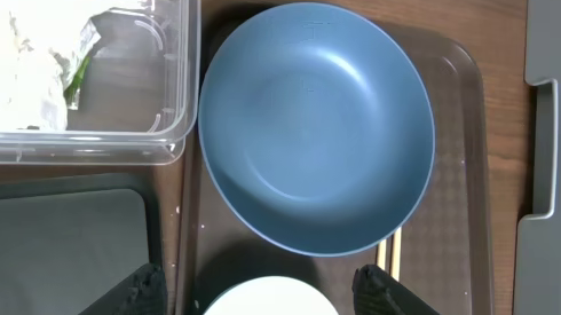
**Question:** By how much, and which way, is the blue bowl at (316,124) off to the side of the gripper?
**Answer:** For the blue bowl at (316,124): 5.1 centimetres right.

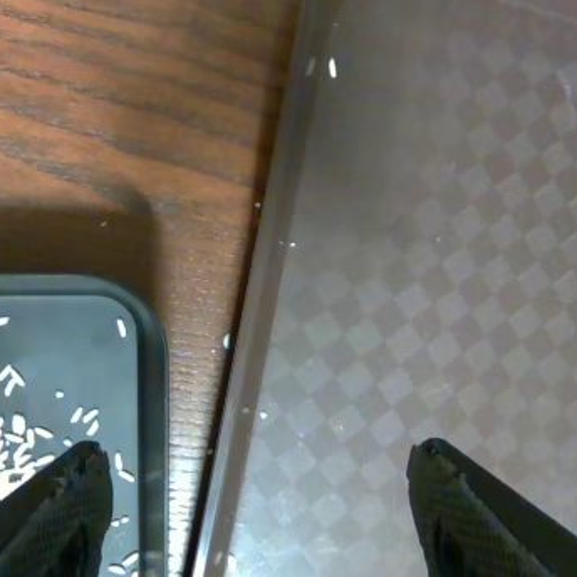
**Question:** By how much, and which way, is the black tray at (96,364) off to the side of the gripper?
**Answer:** For the black tray at (96,364): 5.8 centimetres left.

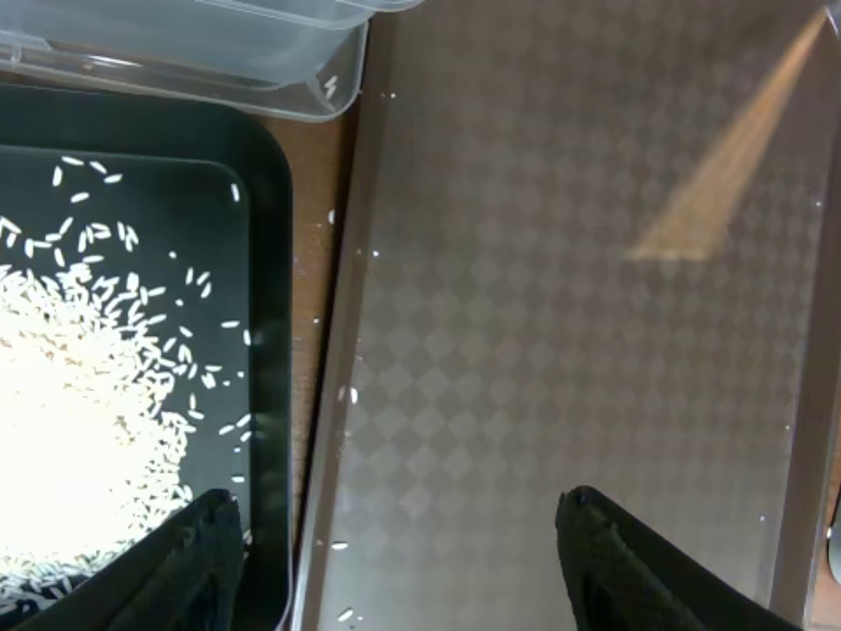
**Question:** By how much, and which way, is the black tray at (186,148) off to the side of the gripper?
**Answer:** For the black tray at (186,148): 7.7 centimetres left.

